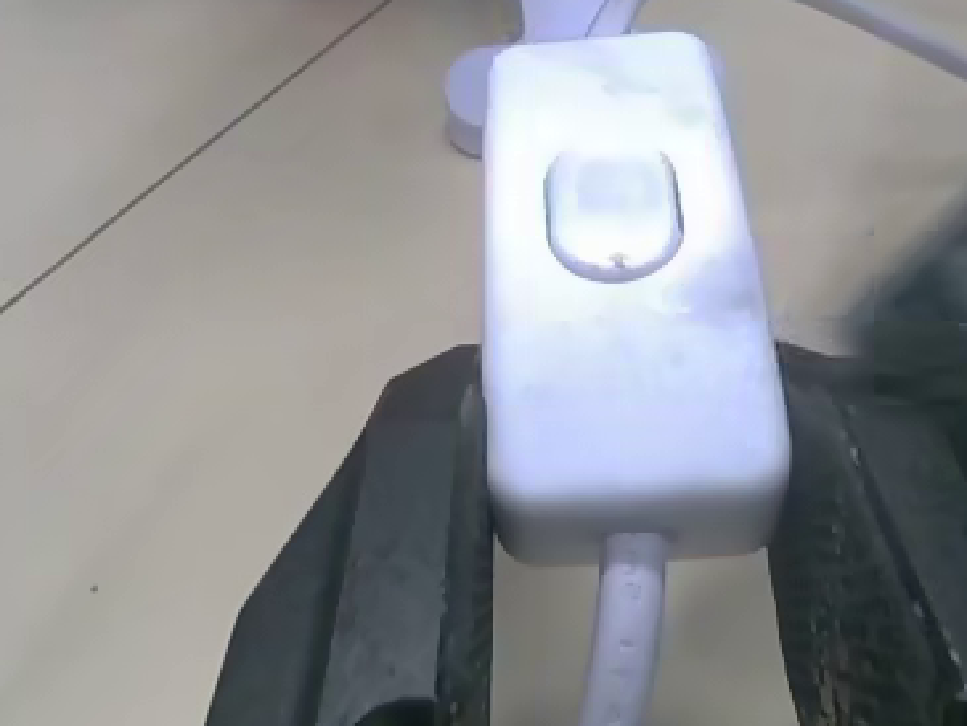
- the small white oblong switch width: 0.9 inches
- depth at the small white oblong switch: 3.4 inches
